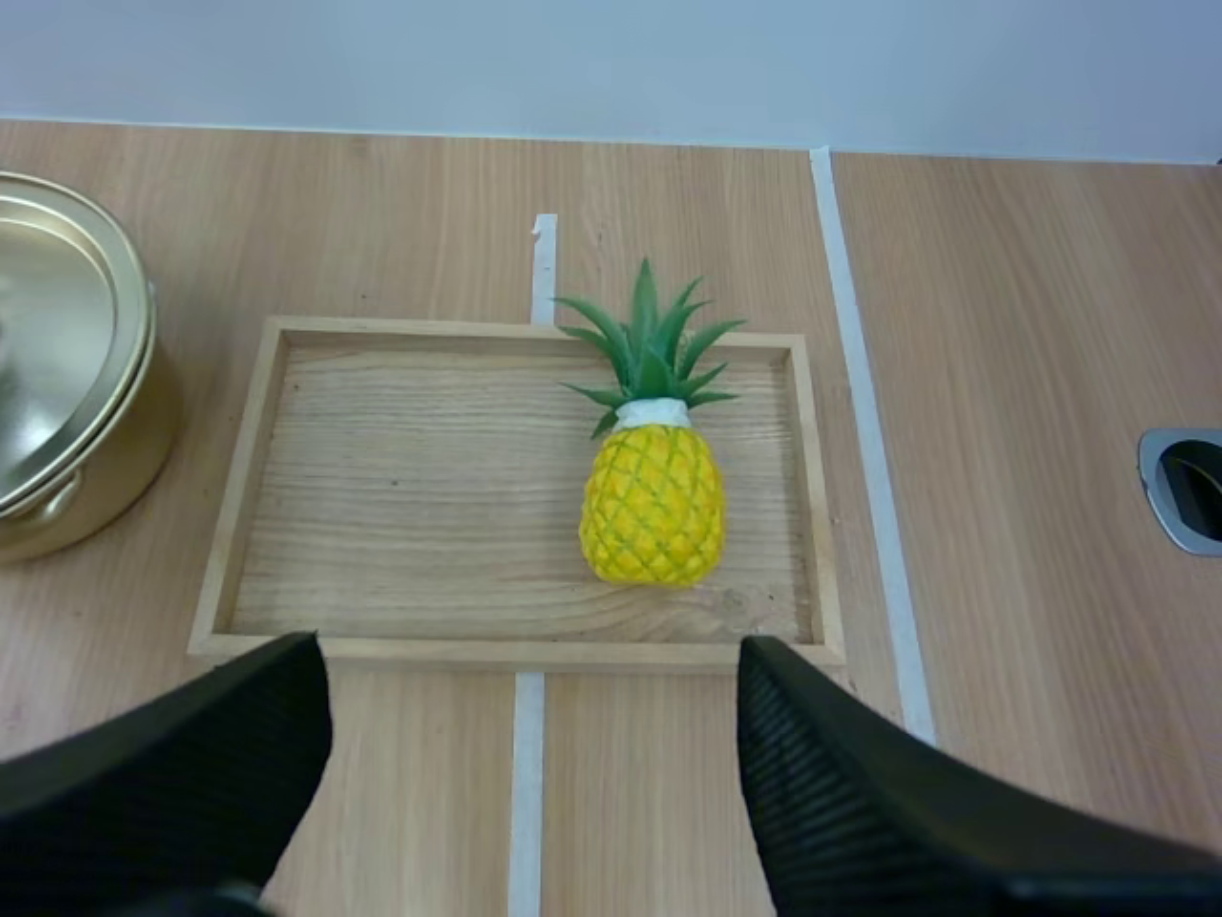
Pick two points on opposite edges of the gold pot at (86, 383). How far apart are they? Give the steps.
Actual size ≈ 14.2 cm
Edges: (89, 201), (89, 533)
Apparent size = 533 - 201 = 332 px
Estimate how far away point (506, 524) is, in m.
0.334
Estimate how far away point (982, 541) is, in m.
0.350
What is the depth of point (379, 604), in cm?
31.6
